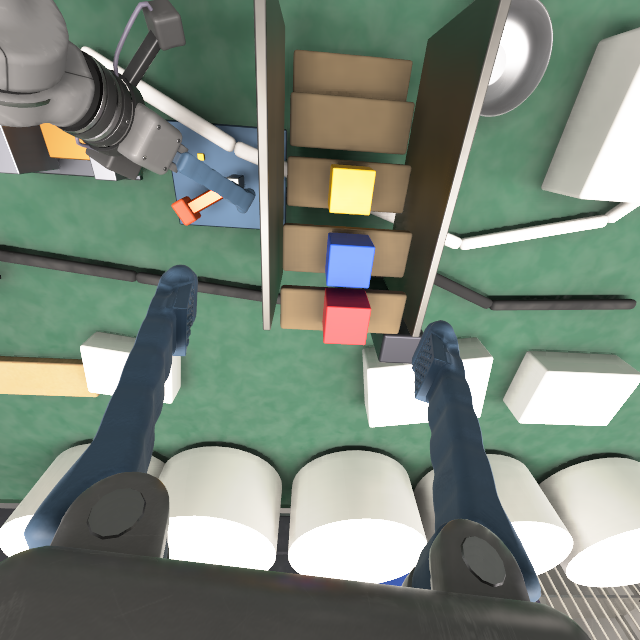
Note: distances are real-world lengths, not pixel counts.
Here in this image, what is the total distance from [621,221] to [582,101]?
0.813 feet

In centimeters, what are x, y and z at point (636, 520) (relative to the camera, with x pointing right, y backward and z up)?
(78.4, -77.4, -49.7)

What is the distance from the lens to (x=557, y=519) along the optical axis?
30.53 inches

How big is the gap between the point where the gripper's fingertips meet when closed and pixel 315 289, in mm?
215

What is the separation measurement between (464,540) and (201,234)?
1.976ft

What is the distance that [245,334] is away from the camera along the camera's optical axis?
27.19 inches

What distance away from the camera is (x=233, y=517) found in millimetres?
716

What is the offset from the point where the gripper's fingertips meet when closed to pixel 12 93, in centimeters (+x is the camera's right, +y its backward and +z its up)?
(-19.5, -2.6, 14.6)

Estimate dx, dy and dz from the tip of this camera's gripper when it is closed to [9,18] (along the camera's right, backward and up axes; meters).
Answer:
(-0.177, -0.006, 0.175)

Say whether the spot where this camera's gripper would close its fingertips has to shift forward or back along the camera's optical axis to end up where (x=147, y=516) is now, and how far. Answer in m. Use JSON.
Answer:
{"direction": "back", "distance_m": 0.116}

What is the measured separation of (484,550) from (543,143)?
2.129ft

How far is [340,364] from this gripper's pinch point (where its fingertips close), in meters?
0.574

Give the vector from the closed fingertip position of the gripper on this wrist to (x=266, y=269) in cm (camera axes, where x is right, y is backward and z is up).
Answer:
(-5.6, -17.3, 5.5)

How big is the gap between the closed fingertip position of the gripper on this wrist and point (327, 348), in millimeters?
542

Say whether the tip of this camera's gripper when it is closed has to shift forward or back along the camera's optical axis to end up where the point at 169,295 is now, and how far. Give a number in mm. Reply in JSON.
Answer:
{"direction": "back", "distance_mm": 37}

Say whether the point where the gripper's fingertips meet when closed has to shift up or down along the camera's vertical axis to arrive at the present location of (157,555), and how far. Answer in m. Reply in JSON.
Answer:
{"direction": "down", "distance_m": 0.043}

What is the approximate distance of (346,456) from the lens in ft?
2.801

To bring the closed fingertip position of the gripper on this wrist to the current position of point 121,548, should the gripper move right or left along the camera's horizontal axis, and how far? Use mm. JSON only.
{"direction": "left", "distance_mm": 31}

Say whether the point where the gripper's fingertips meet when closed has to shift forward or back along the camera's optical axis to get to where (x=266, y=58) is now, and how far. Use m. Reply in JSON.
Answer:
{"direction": "forward", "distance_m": 0.081}

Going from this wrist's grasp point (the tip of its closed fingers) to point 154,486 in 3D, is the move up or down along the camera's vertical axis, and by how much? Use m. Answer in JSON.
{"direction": "down", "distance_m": 0.036}
